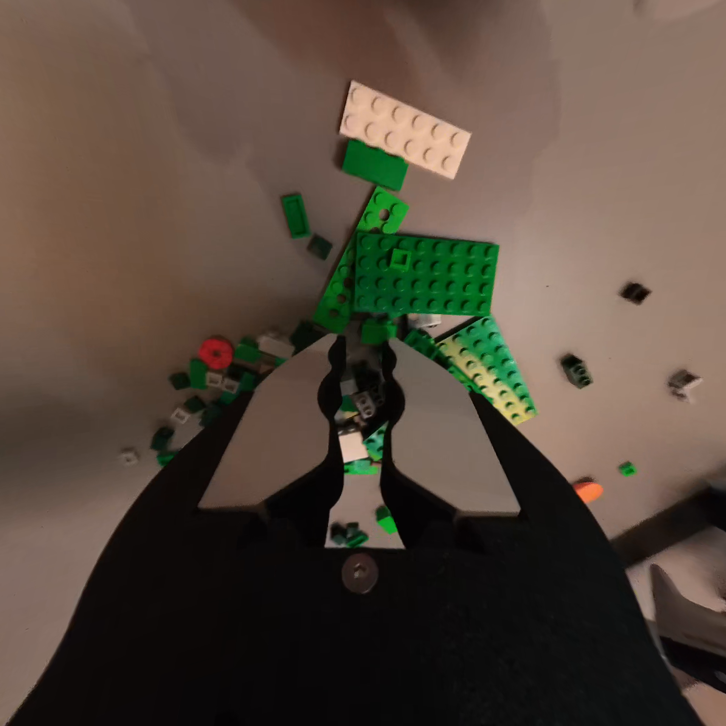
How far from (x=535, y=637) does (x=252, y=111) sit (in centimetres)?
16.3

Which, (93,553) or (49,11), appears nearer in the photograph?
(49,11)

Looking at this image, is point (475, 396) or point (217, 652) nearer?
point (217, 652)

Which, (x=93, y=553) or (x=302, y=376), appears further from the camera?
(x=93, y=553)

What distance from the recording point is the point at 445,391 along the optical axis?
0.094 meters

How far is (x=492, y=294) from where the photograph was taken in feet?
0.486

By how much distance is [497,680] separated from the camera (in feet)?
0.129

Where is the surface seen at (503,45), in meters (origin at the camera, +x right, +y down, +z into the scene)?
(0.050, -0.113, 0.109)

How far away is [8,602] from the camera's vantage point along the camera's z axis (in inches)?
9.15

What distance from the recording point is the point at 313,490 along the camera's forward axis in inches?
2.67

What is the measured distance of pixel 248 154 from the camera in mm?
119

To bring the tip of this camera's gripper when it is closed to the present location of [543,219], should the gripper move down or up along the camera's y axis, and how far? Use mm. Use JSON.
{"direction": "up", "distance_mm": 54}

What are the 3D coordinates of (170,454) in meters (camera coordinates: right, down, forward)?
(-0.112, 0.054, 0.178)

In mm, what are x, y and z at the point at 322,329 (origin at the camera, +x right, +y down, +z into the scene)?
(-20, -17, 150)

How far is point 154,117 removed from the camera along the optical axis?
0.112 metres

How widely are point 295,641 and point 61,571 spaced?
29.5 cm

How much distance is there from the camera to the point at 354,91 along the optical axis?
0.109m

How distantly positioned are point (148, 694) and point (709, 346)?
25.6 centimetres

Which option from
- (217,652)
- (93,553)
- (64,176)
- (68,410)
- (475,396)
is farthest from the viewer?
(93,553)

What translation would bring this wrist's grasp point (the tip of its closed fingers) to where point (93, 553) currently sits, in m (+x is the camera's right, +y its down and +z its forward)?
(-0.189, 0.143, 0.070)

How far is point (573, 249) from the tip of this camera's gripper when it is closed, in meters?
0.106

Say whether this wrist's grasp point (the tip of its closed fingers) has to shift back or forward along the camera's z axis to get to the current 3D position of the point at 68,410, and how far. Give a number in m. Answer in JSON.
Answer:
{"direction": "forward", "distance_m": 0.020}

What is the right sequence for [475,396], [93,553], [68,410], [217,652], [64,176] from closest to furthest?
1. [217,652]
2. [475,396]
3. [64,176]
4. [68,410]
5. [93,553]

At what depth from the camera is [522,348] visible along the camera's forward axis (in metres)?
0.161

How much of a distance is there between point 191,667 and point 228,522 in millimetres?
22

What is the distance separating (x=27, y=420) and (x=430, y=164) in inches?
9.42

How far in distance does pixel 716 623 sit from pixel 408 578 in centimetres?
32.1
